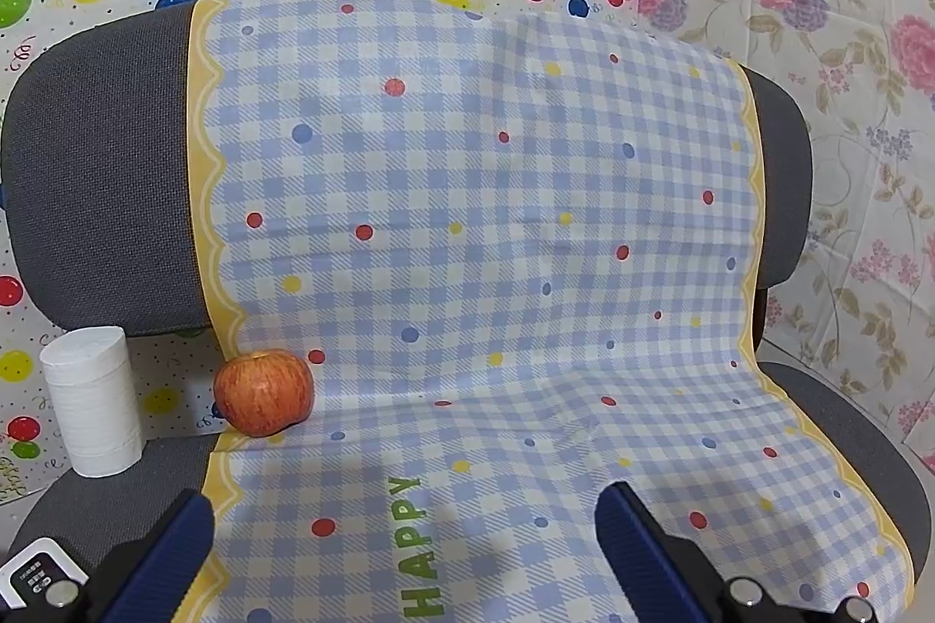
Q1. If the arm must approach the red apple from the side without crossing over the white paper roll in the image, should it come from the left or right?
A1. Right.

Q2. Project the centers of the red apple and the white paper roll onto the image's horizontal axis. Which end of the resulting interval, right or left, comes from the white paper roll?
A2. Left.

